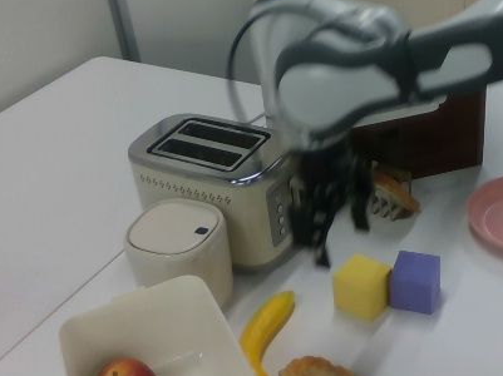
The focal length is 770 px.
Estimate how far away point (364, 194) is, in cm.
98.3
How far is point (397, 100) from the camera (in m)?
0.69
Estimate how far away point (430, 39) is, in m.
0.66
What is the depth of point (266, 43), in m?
0.83
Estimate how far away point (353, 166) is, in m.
0.91
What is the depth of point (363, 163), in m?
0.97
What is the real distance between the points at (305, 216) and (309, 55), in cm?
24.1
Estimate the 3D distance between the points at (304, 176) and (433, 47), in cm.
29.5
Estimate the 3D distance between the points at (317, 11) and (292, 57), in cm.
10.2
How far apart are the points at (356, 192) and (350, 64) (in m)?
0.30
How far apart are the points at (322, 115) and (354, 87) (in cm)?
4.4
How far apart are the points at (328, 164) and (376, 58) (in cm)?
23.2
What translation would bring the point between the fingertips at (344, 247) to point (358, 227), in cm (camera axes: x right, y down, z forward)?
1.9, -2.3, 3.1
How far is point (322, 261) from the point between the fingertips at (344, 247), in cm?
5.5
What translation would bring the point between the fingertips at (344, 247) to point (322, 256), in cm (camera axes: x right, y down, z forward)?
-2.8, 0.5, -4.7
